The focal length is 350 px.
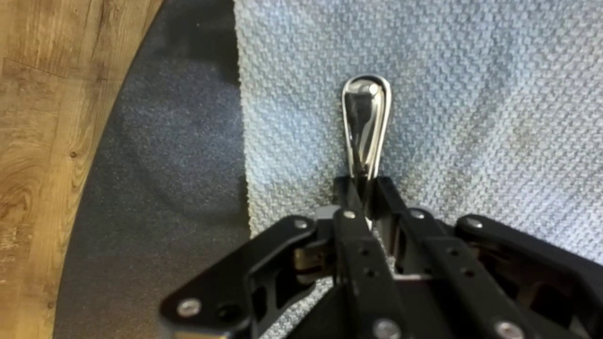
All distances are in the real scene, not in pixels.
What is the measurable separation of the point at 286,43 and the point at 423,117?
0.07 meters

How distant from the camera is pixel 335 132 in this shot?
0.535 feet

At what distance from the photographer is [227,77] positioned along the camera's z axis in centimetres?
16.7

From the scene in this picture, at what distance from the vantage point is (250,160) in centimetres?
16.7

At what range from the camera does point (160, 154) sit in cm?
17.7

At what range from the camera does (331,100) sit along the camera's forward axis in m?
0.16

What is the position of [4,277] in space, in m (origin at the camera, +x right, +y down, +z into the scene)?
(-0.919, 0.331, 1.065)

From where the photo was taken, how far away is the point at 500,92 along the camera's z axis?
0.16 metres

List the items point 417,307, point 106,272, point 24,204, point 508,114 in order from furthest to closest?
point 24,204 → point 106,272 → point 508,114 → point 417,307

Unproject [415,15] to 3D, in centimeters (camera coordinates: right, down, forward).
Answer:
(4.9, -6.8, 15.1)

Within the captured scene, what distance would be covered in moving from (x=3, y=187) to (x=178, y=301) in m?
1.25

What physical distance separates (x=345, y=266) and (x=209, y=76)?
11.8 centimetres

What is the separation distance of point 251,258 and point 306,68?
92mm

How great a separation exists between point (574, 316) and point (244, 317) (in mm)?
87

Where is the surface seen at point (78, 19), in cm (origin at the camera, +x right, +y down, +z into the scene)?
(-60.0, -40.5, 92.5)

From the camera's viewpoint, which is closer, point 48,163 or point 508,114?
point 508,114

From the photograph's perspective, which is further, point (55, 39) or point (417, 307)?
point (55, 39)

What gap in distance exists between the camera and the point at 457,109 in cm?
16.0

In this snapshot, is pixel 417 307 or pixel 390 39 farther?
pixel 390 39

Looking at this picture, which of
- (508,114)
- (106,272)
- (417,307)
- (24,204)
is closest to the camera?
(417,307)

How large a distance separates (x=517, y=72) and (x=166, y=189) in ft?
0.59

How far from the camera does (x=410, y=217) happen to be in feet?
0.41

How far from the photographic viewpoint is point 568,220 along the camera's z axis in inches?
6.95
